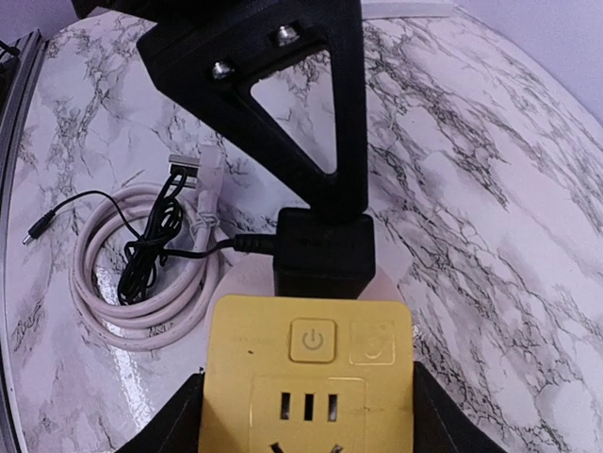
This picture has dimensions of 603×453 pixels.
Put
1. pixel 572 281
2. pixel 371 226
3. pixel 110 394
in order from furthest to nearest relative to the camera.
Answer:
pixel 572 281
pixel 110 394
pixel 371 226

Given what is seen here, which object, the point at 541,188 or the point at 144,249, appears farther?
the point at 541,188

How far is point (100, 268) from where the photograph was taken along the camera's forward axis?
186mm

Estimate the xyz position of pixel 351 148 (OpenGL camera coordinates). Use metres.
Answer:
(0.018, 0.023, -0.098)

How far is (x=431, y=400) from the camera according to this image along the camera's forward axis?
68 mm

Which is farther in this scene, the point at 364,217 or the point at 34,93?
the point at 34,93

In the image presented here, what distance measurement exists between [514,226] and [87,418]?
322 millimetres

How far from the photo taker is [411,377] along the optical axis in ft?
0.263

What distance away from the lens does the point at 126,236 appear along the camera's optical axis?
19.9 cm

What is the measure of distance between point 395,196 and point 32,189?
0.972ft

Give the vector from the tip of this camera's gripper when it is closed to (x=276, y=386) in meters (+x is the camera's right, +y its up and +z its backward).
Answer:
(-0.006, 0.009, 0.014)

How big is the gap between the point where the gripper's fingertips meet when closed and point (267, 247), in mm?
54

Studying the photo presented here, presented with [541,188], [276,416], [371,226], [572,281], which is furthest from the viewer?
[541,188]

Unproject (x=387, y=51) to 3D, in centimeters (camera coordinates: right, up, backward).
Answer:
(10.8, 19.8, -32.9)

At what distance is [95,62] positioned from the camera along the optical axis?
313 mm

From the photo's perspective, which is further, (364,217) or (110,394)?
(110,394)

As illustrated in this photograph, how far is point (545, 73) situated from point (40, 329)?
667 mm

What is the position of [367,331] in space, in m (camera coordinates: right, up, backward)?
(0.021, -0.030, -0.086)

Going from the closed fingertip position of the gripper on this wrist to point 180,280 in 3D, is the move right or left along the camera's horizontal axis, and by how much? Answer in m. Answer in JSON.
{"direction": "left", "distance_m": 0.064}

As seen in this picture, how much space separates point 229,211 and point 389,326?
5.74 inches

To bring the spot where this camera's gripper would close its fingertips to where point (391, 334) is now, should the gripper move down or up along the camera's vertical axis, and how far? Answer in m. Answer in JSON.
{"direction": "up", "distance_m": 0.020}

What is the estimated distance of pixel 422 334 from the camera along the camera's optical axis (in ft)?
0.569

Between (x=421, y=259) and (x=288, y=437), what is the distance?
15.5 cm

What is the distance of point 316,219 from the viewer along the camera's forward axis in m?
0.116

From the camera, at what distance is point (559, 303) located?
182 millimetres

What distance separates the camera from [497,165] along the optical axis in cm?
24.7

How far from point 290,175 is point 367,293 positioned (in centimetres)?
7.9
